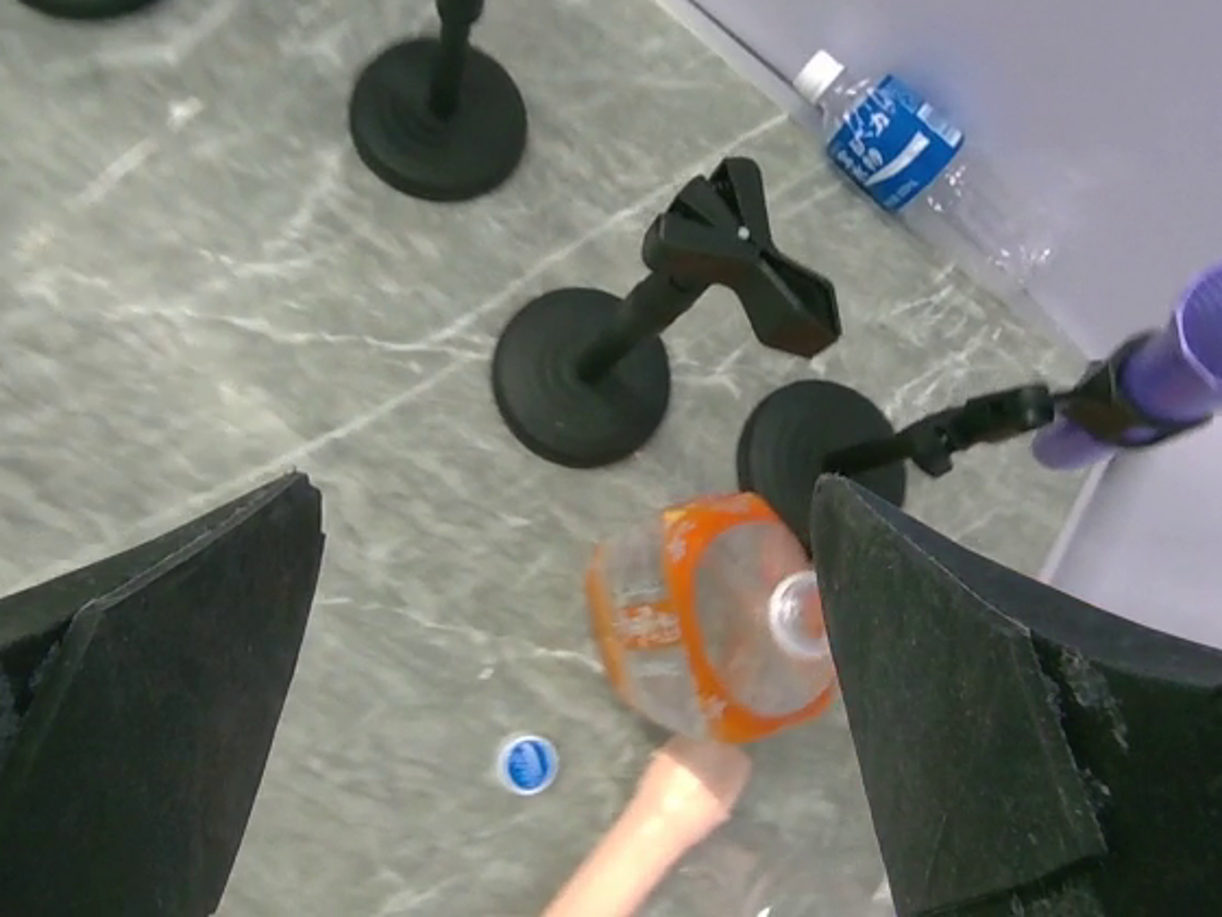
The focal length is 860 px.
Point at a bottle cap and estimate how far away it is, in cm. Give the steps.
Location: (526, 763)
Edge pixels: (527, 735), (527, 796)
Size in pixels = 796 - 735 = 61 px
Real size ~ 3.0 cm
Depth = focal length * real size / size in pixels = 860 * 3.0 / 61 = 42.3 cm
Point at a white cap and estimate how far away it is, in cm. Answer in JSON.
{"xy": [822, 72], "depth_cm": 57.6}
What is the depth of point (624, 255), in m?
0.548
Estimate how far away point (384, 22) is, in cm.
54.5
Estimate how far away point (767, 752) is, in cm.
49.0
